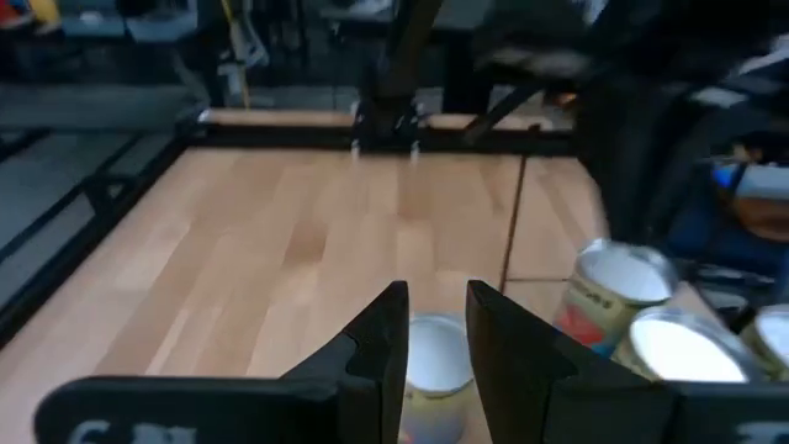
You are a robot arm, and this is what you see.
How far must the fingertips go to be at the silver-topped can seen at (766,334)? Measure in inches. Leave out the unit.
10.4
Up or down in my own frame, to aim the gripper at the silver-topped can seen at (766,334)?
down
